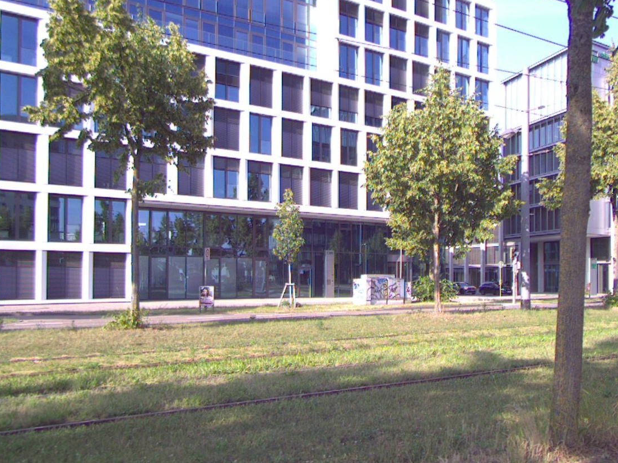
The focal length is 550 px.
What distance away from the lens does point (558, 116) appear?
3903 millimetres

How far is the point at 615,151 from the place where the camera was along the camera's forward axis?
72.3 ft

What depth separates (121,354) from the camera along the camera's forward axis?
9.01m

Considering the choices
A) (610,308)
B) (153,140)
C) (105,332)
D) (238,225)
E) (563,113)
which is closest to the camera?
(563,113)

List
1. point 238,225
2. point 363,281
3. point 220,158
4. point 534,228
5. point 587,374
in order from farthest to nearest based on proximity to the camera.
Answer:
point 534,228
point 238,225
point 220,158
point 363,281
point 587,374

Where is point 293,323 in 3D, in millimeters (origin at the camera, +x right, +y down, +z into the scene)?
(-415, 2280, 14076)

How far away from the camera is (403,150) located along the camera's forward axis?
1772 cm

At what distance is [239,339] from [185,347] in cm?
196

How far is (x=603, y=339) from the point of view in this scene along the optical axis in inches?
445

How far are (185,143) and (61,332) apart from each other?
5.42m

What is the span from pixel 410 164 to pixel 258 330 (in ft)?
23.6

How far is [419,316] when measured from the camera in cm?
1659

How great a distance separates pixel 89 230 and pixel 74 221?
1108 mm

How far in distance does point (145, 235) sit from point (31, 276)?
820cm

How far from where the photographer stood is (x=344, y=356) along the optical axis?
902 centimetres

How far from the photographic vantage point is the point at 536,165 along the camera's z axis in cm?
7102

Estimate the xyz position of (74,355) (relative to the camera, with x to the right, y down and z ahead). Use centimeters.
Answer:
(-389, 199, 897)

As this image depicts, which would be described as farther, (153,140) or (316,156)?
(316,156)

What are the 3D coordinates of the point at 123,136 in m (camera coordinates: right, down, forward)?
(-4.50, -2.21, 13.40)

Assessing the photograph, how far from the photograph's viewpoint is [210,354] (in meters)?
9.22

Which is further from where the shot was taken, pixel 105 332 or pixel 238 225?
pixel 238 225

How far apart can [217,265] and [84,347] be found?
31.5m

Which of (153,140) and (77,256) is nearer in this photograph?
(153,140)
